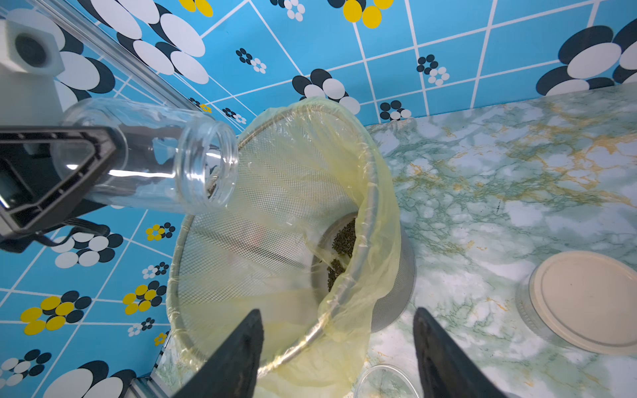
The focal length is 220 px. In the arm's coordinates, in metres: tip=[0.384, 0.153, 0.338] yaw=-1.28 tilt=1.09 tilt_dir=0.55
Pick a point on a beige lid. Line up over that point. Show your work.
Beige lid: at (582, 288)
Going straight down, the gripper lands at: (427, 340)
Offset right in the image ~ 0.158 m
Offset up in the image ~ 0.035 m
Image right, in the arm's axes = (cos(yaw), sin(yaw)) = (cos(-1.28), sin(-1.28)) = (0.287, -0.958)
Image up, in the arm's axes = (-sin(yaw), cos(yaw)) = (0.958, 0.287)
Move = offset right * image right + offset up * image up = 0.158 * (0.287, -0.958) + 0.035 * (0.958, 0.287) = (0.079, -0.141) m
New position = tip + move = (0.384, 0.153) + (0.079, -0.141) = (0.463, 0.012) m
Length of the move = sqrt(0.079**2 + (-0.141)**2) = 0.162 m
Lined up before the move (within 0.02 m)? 0.162 >= 0.02, so no
